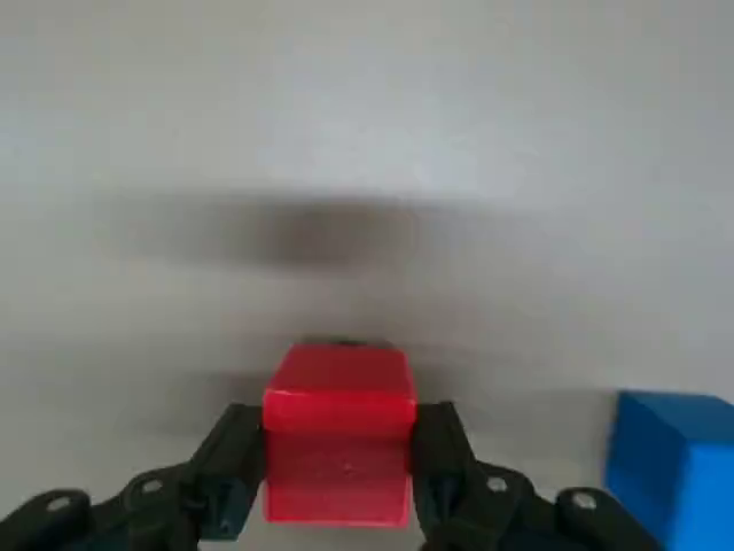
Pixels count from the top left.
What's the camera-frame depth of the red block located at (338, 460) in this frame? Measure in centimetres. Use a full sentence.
The estimated depth of the red block located at (338, 460) from the camera is 12.7 cm.
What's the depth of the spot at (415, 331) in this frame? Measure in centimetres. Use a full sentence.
The estimated depth of the spot at (415, 331) from the camera is 20.2 cm.
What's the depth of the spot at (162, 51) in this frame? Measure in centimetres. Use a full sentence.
The estimated depth of the spot at (162, 51) from the camera is 17.7 cm.
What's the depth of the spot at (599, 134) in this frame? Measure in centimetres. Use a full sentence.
The estimated depth of the spot at (599, 134) from the camera is 18.7 cm.
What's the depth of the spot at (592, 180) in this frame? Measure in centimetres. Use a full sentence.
The estimated depth of the spot at (592, 180) from the camera is 19.1 cm.
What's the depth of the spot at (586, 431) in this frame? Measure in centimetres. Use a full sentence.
The estimated depth of the spot at (586, 431) from the camera is 21.2 cm.
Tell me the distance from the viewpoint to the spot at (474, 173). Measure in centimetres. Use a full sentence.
Seen from the camera, the spot at (474, 173) lies at a depth of 18.9 cm.
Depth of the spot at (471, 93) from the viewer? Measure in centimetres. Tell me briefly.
The depth of the spot at (471, 93) is 18.3 cm.
